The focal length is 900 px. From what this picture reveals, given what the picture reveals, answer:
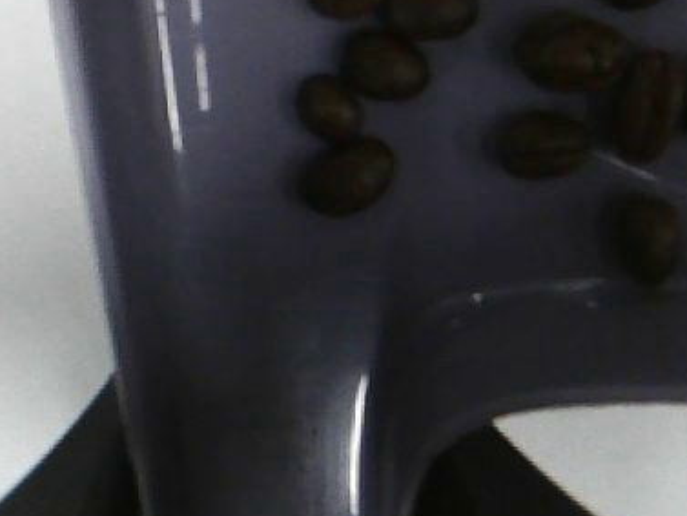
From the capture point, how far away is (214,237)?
0.131 m

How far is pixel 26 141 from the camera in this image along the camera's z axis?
0.129 m

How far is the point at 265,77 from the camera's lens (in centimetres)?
12.2

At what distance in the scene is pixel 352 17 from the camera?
118 mm

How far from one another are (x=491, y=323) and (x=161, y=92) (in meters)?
0.058

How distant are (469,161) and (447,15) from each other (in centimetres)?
2.1

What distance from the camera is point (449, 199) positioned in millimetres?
128

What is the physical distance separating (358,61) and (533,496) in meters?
0.060

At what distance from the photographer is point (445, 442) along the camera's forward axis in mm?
99

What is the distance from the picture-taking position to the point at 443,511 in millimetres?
98

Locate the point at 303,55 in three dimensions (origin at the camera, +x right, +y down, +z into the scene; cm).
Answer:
(-0.5, -2.8, 12.1)

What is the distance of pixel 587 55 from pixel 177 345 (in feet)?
0.235

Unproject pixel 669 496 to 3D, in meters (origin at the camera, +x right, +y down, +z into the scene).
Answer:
(0.052, 0.038, 0.153)

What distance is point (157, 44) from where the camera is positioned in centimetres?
12.1

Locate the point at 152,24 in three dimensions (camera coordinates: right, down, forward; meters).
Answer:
(-0.026, -0.032, 0.120)

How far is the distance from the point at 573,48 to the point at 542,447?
0.066 metres

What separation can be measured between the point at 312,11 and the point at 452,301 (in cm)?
4.7

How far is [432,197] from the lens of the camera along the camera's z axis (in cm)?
12.8
